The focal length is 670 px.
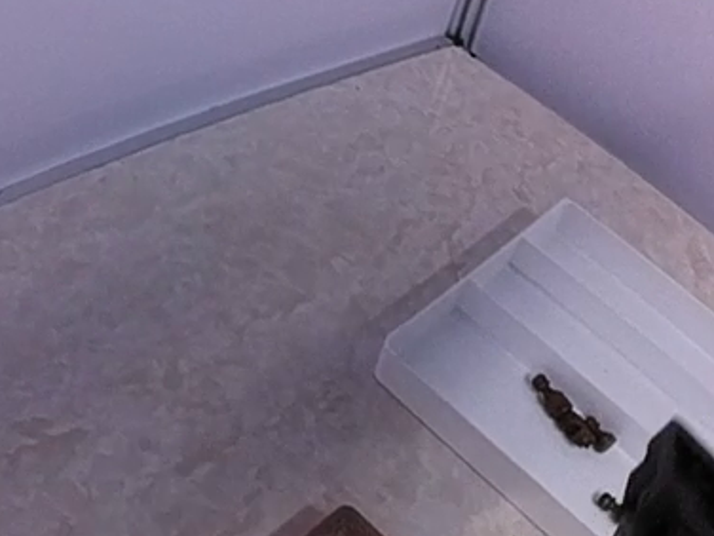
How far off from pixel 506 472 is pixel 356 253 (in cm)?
21.8

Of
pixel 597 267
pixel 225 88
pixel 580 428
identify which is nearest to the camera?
pixel 580 428

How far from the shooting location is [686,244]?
25.97 inches

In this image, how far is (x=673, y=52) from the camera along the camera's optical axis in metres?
0.708

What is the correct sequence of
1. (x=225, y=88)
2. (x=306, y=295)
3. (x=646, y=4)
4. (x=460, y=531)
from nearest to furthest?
1. (x=460, y=531)
2. (x=306, y=295)
3. (x=225, y=88)
4. (x=646, y=4)

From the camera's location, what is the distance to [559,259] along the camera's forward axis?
0.588m

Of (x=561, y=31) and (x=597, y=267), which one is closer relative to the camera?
(x=597, y=267)

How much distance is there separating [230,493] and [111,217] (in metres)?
0.250

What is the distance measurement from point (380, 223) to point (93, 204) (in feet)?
0.794

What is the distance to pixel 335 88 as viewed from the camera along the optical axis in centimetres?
70.8

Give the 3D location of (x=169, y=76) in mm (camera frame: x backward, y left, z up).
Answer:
(-601, 176, 181)

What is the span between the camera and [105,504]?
0.360 metres

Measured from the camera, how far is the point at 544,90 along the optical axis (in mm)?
865

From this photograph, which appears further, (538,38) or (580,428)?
(538,38)

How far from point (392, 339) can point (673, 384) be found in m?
0.246

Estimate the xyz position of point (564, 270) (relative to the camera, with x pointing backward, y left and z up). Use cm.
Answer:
(-54.3, -17.3, -0.3)

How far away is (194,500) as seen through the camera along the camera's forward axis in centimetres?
37.6

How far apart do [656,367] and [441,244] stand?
8.29 inches

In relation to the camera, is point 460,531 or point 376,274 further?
point 376,274

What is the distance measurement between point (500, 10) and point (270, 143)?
1.430ft

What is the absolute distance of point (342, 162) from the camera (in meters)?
0.621

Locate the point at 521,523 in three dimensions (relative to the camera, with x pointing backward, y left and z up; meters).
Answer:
(-0.410, -0.109, -0.167)

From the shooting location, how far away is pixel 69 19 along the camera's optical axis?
0.479 metres
